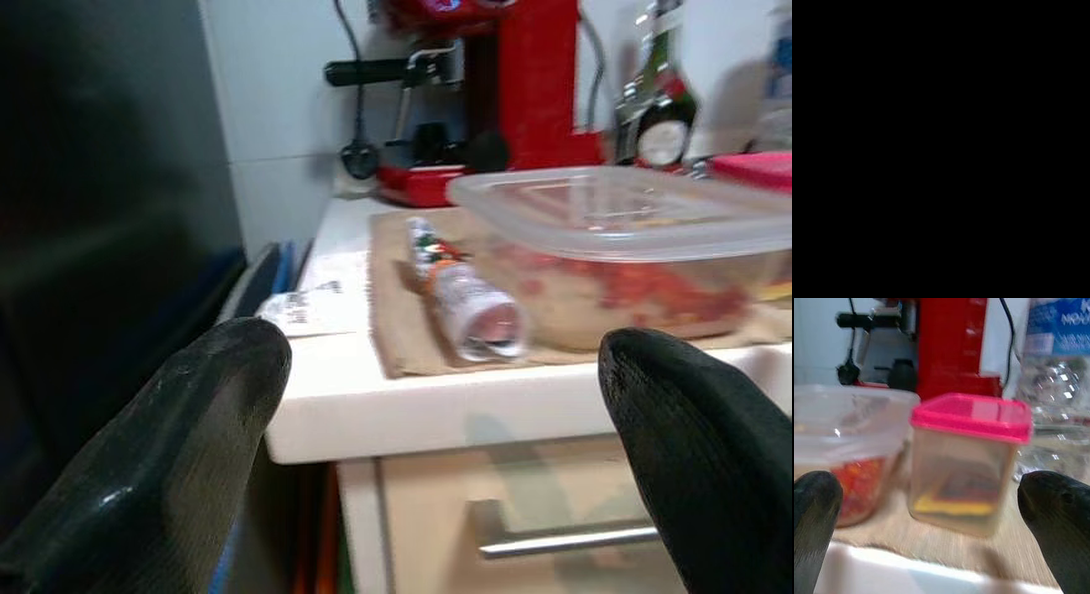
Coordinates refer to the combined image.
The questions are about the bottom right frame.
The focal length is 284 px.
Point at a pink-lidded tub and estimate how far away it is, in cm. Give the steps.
Location: (970, 463)
Edges: (912, 456), (1012, 471)
Size in the image = √((1012 − 912)² + (471 − 456)²) = 101 px
Real size ≈ 5.4 cm
Depth = focal length × real size / size in the image = 284 × 5.4 / 101 = 15.2 cm
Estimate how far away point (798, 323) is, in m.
0.69
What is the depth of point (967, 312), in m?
0.42
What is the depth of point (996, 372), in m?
0.58
